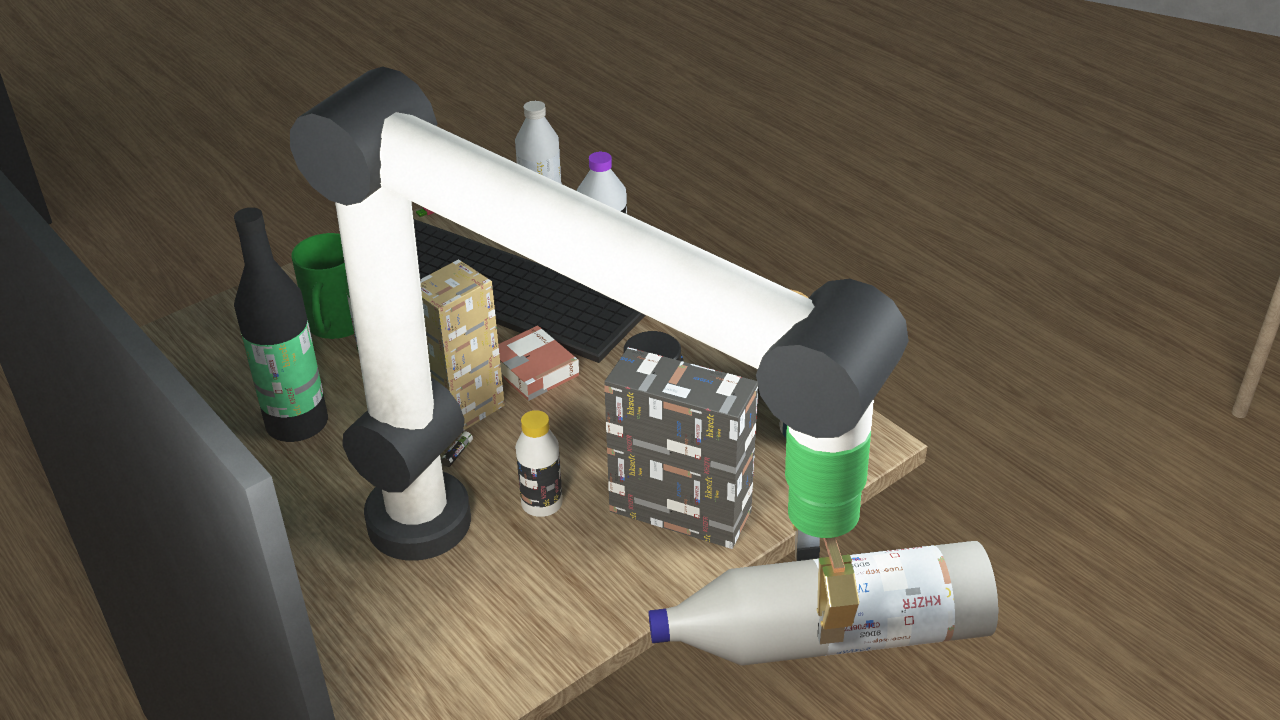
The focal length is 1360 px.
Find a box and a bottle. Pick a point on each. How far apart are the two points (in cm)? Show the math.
Box: at (463, 338), depth: about 157.1 cm
Bottle: at (538, 466), depth: about 148.7 cm
Offset in the image plane: about 16.9 cm
Depth offset = 157.1 - 148.7 = 8.4 cm
Distance = sqrt(offset in the image plane^2 + depth offset^2) = sqrt(16.9^2 + 8.4^2) = 18.9 cm
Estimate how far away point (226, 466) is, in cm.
95.5
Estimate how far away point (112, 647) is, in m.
2.296
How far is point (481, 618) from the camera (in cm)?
142.5
